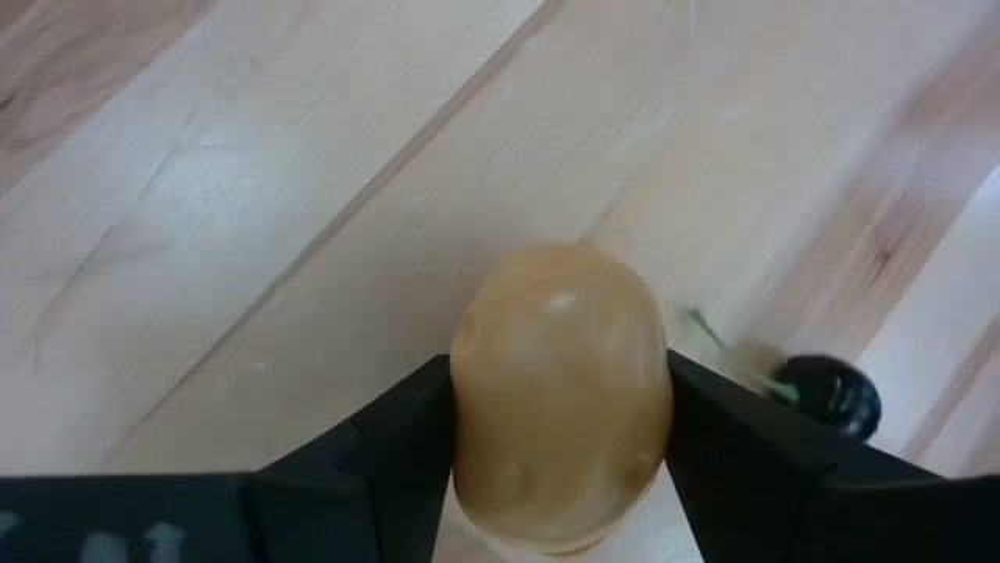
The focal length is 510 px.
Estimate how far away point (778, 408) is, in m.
0.076
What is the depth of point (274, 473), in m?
0.060
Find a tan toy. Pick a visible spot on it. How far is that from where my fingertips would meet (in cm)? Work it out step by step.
Where the fingertips would meet: pixel (552, 375), depth ≈ 11.0 cm
Tan toy: pixel (564, 399), depth ≈ 8.6 cm
Ahead = object depth − fingertip depth = 8.6 − 11.0 = -2.4 cm
Right of the fingertips ≈ 0.0 cm
Down from the fingertips ≈ 0.0 cm
Straight-line distance = √(ahead² + right² + down²) = √((-2.4)² + 0.0² + 0.0²) = 2.4 cm
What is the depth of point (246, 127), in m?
0.100
